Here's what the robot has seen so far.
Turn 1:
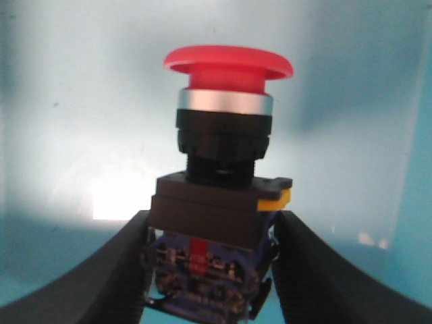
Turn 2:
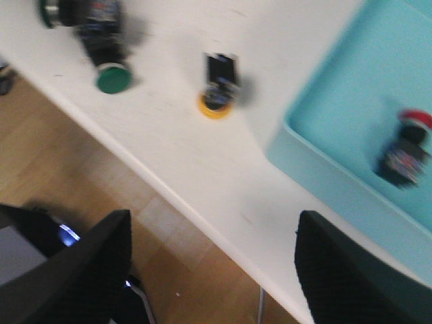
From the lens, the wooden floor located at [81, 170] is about 1114 millimetres away.
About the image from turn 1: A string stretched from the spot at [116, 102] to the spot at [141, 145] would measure 26 millimetres.
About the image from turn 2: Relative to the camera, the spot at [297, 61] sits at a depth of 406 millimetres.
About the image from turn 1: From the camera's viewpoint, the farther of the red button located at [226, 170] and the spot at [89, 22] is the spot at [89, 22].
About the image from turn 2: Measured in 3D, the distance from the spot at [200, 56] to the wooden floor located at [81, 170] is 857 millimetres.
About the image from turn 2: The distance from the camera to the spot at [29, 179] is 1095 millimetres.
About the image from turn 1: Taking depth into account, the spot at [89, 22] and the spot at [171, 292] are 139 millimetres apart.
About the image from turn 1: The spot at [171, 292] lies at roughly 97 millimetres from the camera.
